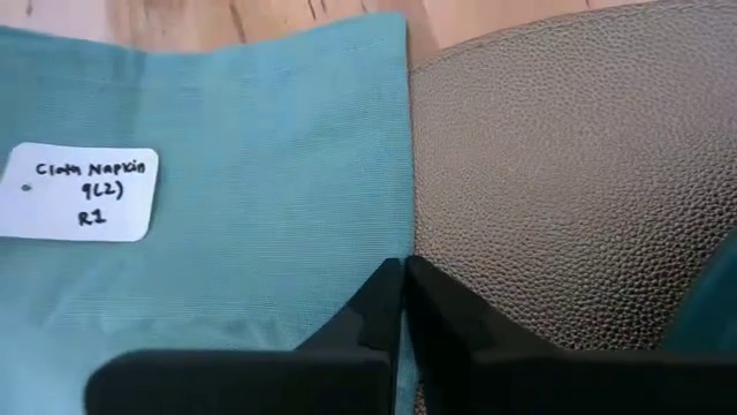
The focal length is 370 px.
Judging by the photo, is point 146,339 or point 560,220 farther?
point 146,339

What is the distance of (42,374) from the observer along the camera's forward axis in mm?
128

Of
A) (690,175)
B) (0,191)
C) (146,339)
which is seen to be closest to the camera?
(690,175)

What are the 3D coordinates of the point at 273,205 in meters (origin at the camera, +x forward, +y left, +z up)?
(0.124, 0.032, 0.002)

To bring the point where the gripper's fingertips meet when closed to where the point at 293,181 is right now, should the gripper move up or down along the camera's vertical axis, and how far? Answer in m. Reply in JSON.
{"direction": "up", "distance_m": 0.029}

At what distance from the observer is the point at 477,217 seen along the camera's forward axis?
0.107 m

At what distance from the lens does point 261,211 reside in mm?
124

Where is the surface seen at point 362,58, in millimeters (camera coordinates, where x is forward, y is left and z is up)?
(127, 3, 52)

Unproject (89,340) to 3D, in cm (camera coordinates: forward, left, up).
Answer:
(12.6, 9.7, -4.4)

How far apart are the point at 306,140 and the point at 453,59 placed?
54 millimetres

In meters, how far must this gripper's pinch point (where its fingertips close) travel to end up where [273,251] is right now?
0.043

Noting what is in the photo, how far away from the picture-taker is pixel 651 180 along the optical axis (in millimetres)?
97

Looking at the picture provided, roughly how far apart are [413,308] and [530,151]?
5.6 centimetres

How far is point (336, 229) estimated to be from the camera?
0.384ft

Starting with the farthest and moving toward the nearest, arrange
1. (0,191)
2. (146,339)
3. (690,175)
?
(0,191)
(146,339)
(690,175)

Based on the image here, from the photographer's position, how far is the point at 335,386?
35 mm

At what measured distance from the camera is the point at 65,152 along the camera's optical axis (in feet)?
0.475

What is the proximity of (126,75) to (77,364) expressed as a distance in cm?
11.1

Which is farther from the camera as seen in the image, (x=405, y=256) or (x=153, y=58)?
(x=153, y=58)

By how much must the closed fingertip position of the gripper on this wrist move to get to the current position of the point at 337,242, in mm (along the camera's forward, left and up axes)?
(7, 20, 9)

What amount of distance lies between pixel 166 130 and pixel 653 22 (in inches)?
6.47

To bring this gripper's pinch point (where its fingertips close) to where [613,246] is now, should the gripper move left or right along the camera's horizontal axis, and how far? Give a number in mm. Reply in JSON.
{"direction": "right", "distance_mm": 53}

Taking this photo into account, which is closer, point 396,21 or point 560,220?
point 560,220

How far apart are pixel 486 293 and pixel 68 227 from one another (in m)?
0.150

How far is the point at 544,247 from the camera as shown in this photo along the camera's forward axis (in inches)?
3.97

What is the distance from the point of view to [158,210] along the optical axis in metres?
0.134

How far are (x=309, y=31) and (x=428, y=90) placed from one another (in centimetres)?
5.2
